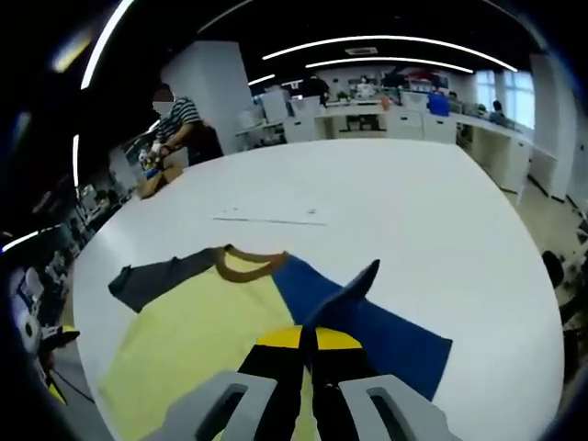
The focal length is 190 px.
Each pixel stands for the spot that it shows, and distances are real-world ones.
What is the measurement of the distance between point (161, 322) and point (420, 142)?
954mm

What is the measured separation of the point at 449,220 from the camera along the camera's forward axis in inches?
10.90

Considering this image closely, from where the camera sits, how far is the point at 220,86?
6.464 feet

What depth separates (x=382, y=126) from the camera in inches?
145.56

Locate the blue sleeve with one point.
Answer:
(367, 317)

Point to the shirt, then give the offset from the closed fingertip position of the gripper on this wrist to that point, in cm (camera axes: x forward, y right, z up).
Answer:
(202, 340), offset (7.6, -14.3, -8.0)

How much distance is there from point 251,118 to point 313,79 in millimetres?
2476

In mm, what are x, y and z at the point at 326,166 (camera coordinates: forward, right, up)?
(546, 68, 206)

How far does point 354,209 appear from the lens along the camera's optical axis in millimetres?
357

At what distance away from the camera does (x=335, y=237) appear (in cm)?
30.9

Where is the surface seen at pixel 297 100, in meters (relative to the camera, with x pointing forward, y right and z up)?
(1.838, -0.073, 1.560)

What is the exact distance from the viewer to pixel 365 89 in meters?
3.985

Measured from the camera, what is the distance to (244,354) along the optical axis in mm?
185

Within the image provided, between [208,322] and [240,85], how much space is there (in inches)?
132.46

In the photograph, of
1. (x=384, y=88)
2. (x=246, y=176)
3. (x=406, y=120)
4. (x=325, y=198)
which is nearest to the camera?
(x=325, y=198)

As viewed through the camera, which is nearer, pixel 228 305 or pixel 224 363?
pixel 224 363

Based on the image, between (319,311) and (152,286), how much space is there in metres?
0.374

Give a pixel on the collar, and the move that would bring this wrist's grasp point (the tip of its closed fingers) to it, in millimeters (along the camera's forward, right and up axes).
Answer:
(248, 262), offset (167, -97, 15)

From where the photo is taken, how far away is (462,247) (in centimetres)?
22.9

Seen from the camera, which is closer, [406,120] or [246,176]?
[246,176]
